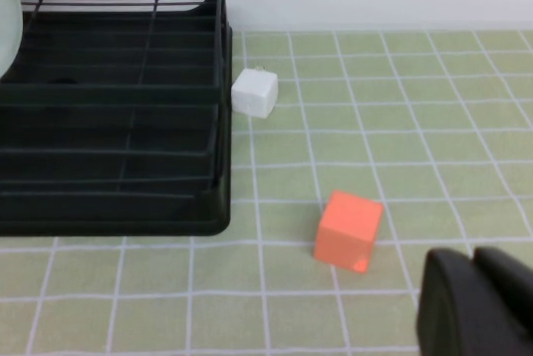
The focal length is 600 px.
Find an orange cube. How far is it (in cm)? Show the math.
Position in the image: (349, 230)
Edge pixels: (337, 266), (356, 197)
Apparent size = √((356 - 337)² + (266 - 197)²) = 72 px
True size ≈ 5.2 cm
Distance = focal length · true size / apparent size = 600 · 5.2 / 72 = 43.3 cm
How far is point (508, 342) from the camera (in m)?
0.081
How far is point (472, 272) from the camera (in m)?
0.102
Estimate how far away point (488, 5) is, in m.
0.694
